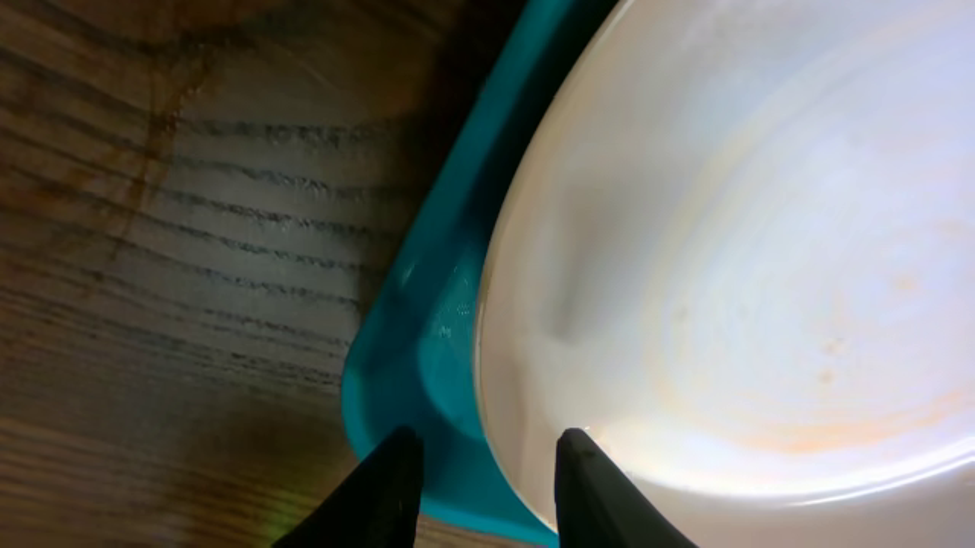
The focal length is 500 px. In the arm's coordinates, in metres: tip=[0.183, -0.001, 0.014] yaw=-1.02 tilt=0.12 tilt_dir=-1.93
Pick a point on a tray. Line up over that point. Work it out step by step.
Tray: at (407, 379)
Spot straight below the gripper: (483, 427)
Error right in the image: about -0.014 m
Error up in the image: about 0.008 m
Image right, in the arm's axes = (cos(yaw), sin(yaw)) = (cos(-1.02), sin(-1.02)) = (0.523, -0.852)
Image up, in the arm's axes = (-sin(yaw), cos(yaw)) = (0.852, 0.523)
Move = error right * image right + error up * image up = -0.014 * (0.523, -0.852) + 0.008 * (0.852, 0.523) = (-0.001, 0.016) m
Goal = tip + move = (0.183, -0.001) + (-0.001, 0.016) = (0.182, 0.015) m
Distance to move = sqrt((-0.001)^2 + 0.016^2) = 0.016 m
Lined up already (within 0.02 m)? 0.016 < 0.02, so yes
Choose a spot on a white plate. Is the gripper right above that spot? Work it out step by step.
White plate: at (725, 311)
Spot straight below the gripper: (483, 427)
Error right in the image: about 0.049 m
Error up in the image: about 0.021 m
Image right, in the arm's axes = (cos(yaw), sin(yaw)) = (cos(-1.02), sin(-1.02)) = (0.523, -0.852)
Image up, in the arm's axes = (-sin(yaw), cos(yaw)) = (0.852, 0.523)
Move = error right * image right + error up * image up = 0.049 * (0.523, -0.852) + 0.021 * (0.852, 0.523) = (0.044, -0.031) m
Goal = tip + move = (0.183, -0.001) + (0.044, -0.031) = (0.227, -0.032) m
Distance to move = sqrt(0.044^2 + (-0.031)^2) = 0.054 m
Lined up (within 0.02 m)? 0.054 >= 0.02, so no
